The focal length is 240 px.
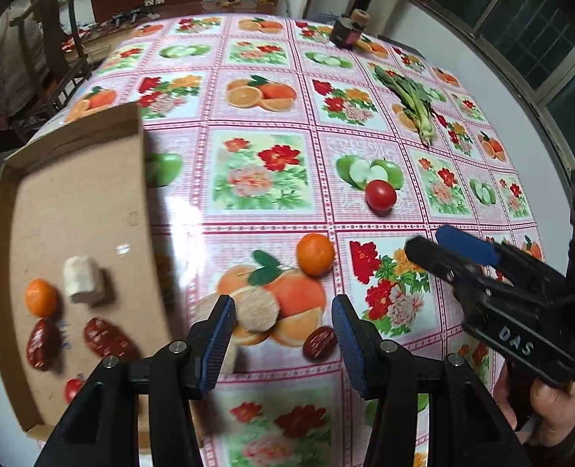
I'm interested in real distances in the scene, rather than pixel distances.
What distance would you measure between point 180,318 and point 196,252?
5.6 centimetres

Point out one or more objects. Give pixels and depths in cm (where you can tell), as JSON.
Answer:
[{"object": "cherry tomato", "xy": [74, 388]}, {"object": "pale root slice", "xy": [205, 311]}, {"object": "cardboard tray", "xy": [81, 202], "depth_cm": 16.8}]

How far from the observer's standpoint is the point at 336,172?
241mm

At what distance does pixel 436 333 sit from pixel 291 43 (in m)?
0.490

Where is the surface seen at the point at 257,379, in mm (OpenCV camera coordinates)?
(-23, 114, 162)

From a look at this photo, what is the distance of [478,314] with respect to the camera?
0.076 meters

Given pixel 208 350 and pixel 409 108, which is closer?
pixel 208 350

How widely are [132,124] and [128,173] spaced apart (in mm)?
58

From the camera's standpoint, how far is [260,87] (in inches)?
10.58

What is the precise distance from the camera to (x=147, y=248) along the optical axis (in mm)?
176

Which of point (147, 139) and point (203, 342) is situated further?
point (147, 139)

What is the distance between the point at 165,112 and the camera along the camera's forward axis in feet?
0.750

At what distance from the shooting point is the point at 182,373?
0.215 feet

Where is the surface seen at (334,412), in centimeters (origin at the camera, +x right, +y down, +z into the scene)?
(4.1, 15.2, 16.1)

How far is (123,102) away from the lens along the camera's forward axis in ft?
0.725

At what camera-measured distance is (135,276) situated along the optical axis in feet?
0.541

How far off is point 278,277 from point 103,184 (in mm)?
192

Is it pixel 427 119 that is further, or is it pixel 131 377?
pixel 427 119
